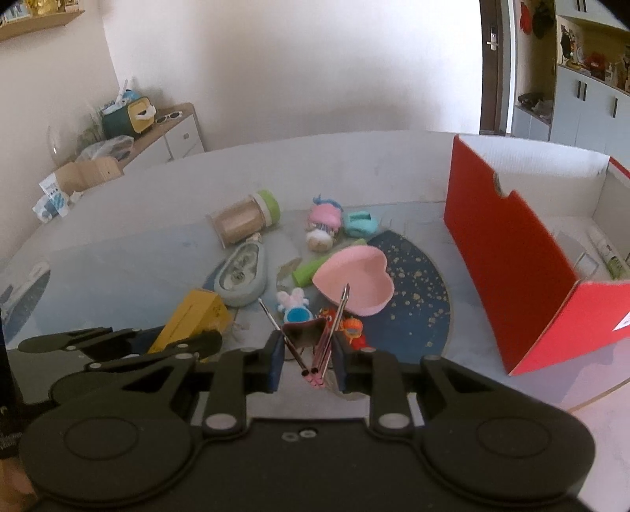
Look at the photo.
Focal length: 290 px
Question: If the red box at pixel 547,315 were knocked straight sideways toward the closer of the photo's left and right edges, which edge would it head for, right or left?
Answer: Right

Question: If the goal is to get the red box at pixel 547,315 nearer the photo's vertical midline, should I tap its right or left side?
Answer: Right

